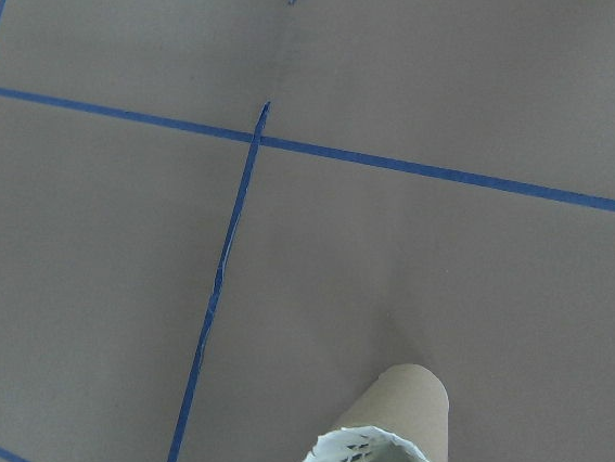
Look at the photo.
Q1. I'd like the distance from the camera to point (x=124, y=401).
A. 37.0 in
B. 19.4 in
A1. B.

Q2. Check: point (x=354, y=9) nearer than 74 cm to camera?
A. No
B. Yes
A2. B.

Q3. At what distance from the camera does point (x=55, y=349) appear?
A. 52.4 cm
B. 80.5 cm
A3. A.

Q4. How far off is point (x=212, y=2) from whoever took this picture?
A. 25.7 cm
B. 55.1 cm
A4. B.

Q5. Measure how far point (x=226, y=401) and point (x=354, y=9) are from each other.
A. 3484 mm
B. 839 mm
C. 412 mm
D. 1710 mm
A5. C.

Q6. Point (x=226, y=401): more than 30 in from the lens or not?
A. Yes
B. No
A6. B.

